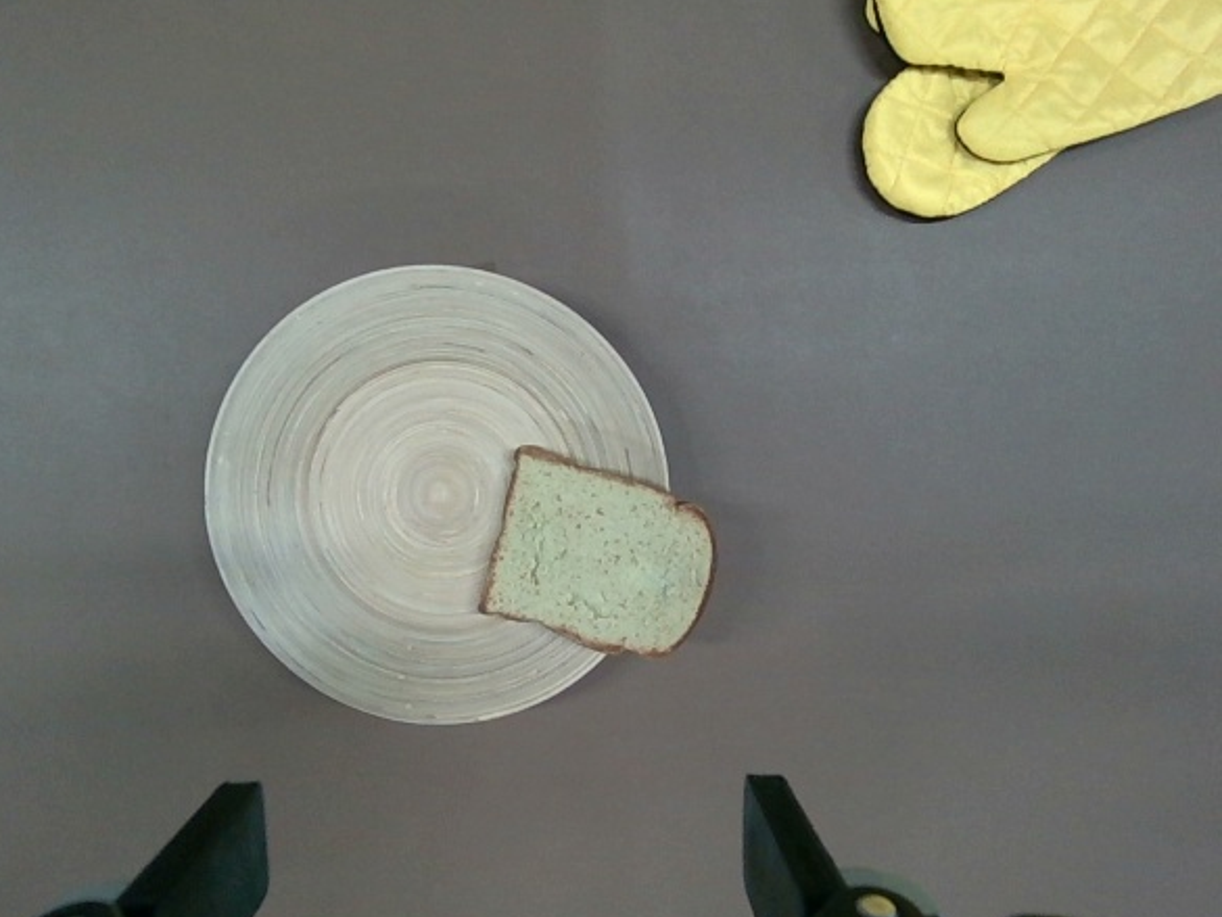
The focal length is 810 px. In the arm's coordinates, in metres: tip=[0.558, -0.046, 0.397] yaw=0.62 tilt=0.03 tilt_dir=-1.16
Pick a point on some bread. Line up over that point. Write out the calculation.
Bread: at (602, 560)
Spot straight below the gripper: (548, 519)
Error right in the image ≈ 0.035 m
Error up in the image ≈ -0.025 m
Image right, in the arm's axes = (cos(yaw), sin(yaw)) = (cos(0.62), sin(0.62)) = (0.814, 0.581)
Image up, in the arm's axes = (-sin(yaw), cos(yaw)) = (-0.581, 0.814)
Move = error right × image right + error up × image up = 0.035 × (0.814, 0.581) + (-0.025) × (-0.581, 0.814) = (0.043, 0.000) m
New position = tip + move = (0.558, -0.046) + (0.043, 0.000) = (0.601, -0.046) m
Length of the move = √(0.043² + 0.000²) = 0.043 m
Lined up to begin with (within 0.02 m)? 0.043 ≥ 0.02, so no
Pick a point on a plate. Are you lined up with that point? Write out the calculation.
Plate: at (374, 420)
Spot straight below the gripper: (548, 519)
Error right in the image ≈ -0.117 m
Error up in the image ≈ 0.065 m
Image right, in the arm's axes = (cos(yaw), sin(yaw)) = (cos(0.62), sin(0.62)) = (0.814, 0.581)
Image up, in the arm's axes = (-sin(yaw), cos(yaw)) = (-0.581, 0.814)
Move = error right × image right + error up × image up = -0.117 × (0.814, 0.581) + 0.065 × (-0.581, 0.814) = (-0.133, -0.015) m
New position = tip + move = (0.558, -0.046) + (-0.133, -0.015) = (0.425, -0.061) m
Length of the move = √((-0.133)² + (-0.015)²) = 0.134 m
Lined up (within 0.02 m)? 0.134 ≥ 0.02, so no
